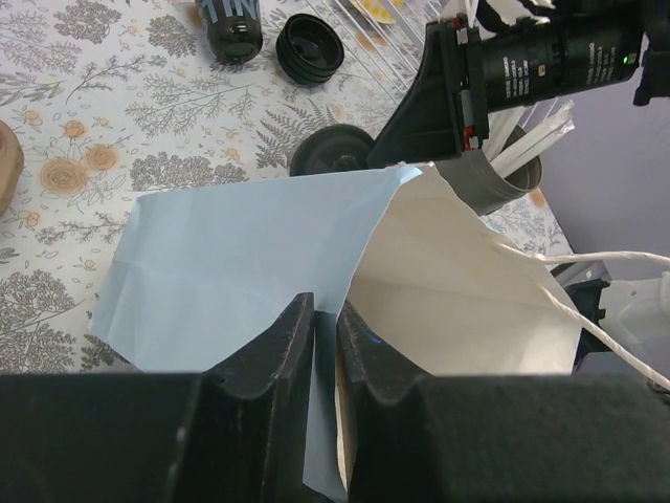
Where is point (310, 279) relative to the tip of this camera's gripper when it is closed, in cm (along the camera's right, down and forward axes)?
(-0.5, -0.9, 0.3)

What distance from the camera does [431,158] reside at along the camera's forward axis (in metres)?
0.35

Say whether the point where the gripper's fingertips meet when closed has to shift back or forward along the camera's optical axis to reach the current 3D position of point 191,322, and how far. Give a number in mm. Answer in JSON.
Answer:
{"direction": "forward", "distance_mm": 60}

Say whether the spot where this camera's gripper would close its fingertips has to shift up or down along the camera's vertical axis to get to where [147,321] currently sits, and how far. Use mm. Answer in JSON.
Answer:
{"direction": "down", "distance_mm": 22}

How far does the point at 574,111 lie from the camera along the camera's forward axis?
28.57 inches

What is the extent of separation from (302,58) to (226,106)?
119 millimetres

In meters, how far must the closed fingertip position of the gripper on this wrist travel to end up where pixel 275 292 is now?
0.03

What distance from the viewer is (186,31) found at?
0.52 meters

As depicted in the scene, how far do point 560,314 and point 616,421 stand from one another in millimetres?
281

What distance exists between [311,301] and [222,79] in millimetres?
467

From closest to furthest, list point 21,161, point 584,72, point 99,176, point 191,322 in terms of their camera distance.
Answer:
point 191,322 < point 584,72 < point 21,161 < point 99,176

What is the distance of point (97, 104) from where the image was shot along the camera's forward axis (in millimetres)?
439

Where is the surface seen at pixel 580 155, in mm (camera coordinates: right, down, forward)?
(463, -182, 741)

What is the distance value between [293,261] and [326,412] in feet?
0.20

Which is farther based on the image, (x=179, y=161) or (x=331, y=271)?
(x=179, y=161)

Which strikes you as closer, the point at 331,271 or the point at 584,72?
the point at 331,271

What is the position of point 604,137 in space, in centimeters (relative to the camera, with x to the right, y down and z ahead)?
(48.1, -20.3, 70.2)

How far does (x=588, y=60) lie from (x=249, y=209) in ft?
0.88

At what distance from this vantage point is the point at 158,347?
0.23 m

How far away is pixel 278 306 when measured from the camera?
0.16 meters

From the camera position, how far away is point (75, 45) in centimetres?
44.9

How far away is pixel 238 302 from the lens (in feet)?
0.60

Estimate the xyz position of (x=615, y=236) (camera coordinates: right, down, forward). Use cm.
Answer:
(52.6, -3.5, 74.0)

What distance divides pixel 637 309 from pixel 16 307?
2.042ft

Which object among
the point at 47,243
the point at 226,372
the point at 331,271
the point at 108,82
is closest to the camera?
the point at 226,372

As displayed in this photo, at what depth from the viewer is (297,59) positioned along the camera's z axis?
0.53 meters

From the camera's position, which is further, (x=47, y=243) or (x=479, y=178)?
(x=479, y=178)
